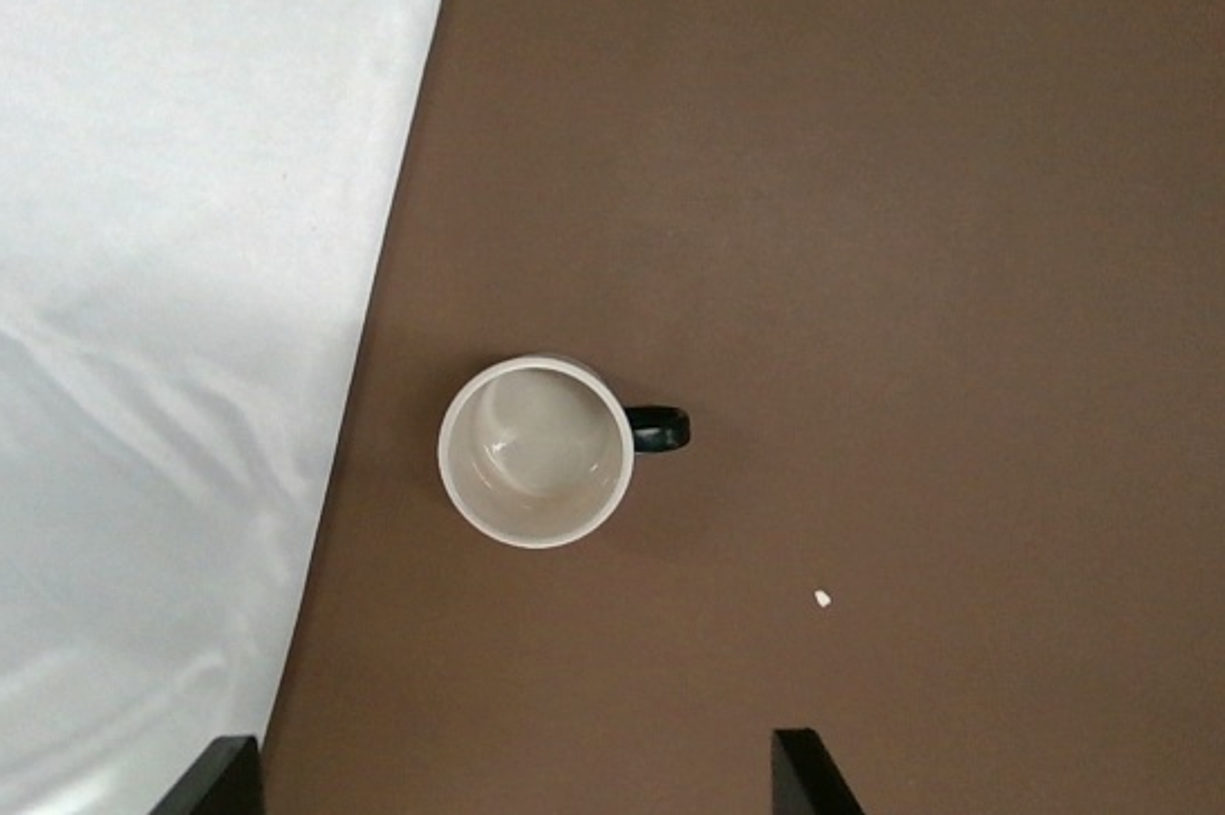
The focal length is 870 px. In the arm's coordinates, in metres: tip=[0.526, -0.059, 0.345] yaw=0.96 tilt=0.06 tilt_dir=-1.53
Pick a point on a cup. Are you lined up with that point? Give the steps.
Cup: pixel (538, 446)
Spot straight below the gripper: (578, 442)
Gap right in the image ~ -0.024 m
Gap up in the image ~ -0.003 m
Image right, in the arm's axes = (cos(yaw), sin(yaw)) = (cos(0.96), sin(0.96)) = (0.574, 0.819)
Image up, in the arm's axes = (-sin(yaw), cos(yaw)) = (-0.819, 0.574)
Move = gap right * image right + gap up * image up = -0.024 * (0.574, 0.819) + (-0.003) * (-0.819, 0.574) = (-0.011, -0.021) m
Target = tip + move = (0.526, -0.059) + (-0.011, -0.021) = (0.515, -0.080) m
Distance to move = sqrt((-0.011)**2 + (-0.021)**2) = 0.024 m
Lined up (within 0.02 m)? 0.024 >= 0.02, so no
